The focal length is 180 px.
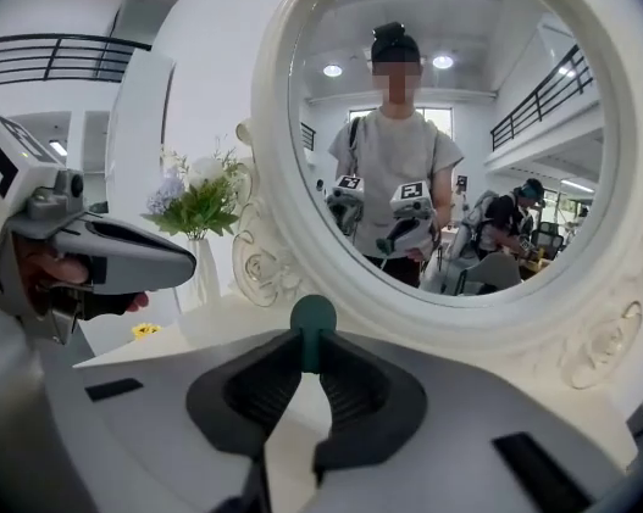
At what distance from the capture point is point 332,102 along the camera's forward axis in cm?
284.6

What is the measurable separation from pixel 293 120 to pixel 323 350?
27.4cm

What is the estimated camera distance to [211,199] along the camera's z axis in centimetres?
29.3

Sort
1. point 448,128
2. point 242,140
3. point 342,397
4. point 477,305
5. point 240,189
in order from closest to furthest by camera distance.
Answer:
point 342,397, point 477,305, point 242,140, point 240,189, point 448,128

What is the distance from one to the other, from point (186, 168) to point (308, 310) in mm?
328

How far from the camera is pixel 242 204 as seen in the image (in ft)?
0.927

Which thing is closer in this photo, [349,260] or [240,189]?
[349,260]

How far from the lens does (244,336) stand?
26.0cm

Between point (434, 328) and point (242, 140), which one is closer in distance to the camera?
point (434, 328)

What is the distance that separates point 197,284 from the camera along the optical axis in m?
0.326

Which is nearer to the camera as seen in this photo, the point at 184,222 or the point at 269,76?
the point at 269,76

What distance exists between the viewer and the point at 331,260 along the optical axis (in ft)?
0.703

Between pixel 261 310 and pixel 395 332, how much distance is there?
0.225 metres

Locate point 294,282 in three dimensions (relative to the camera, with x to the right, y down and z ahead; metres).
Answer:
(-0.039, 0.038, 0.267)

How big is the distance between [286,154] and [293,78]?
4.88 inches

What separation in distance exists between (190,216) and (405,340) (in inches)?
15.24

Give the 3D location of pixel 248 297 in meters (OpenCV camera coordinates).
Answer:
(-0.134, 0.078, 0.324)

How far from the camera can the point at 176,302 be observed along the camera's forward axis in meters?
0.976

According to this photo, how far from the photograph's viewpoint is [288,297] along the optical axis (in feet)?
0.920

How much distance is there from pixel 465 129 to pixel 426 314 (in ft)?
14.384

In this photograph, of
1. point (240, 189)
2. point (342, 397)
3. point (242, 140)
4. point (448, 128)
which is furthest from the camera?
point (448, 128)

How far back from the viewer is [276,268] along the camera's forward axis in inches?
10.70

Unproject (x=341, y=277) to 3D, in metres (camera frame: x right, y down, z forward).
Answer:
(0.023, 0.024, 0.213)
